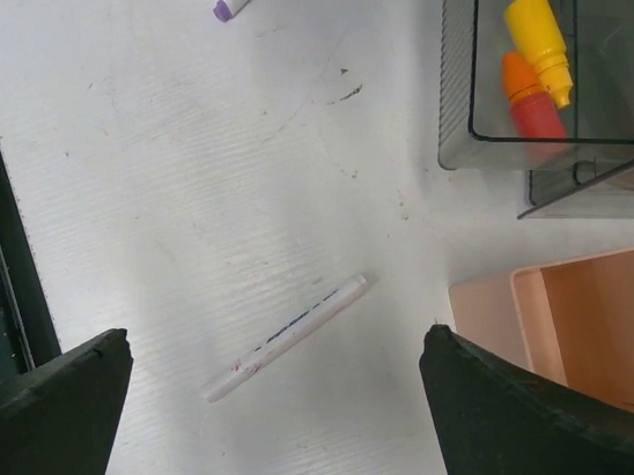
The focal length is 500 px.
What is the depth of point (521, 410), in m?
0.089
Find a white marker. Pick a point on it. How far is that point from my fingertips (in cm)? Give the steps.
Where the fingertips would meet: pixel (275, 341), depth ≈ 14.9 cm
White marker: pixel (324, 309), depth ≈ 31.2 cm
Ahead = object depth - fingertip depth = 31.2 - 14.9 = 16.3 cm
Right of the fingertips ≈ 2.9 cm
Down from the fingertips ≈ -0.1 cm
Straight-line distance = √(ahead² + right² + down²) = √(16.3² + 2.9² + (-0.1)²) = 16.6 cm
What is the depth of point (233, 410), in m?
0.312
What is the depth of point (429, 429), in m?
0.311
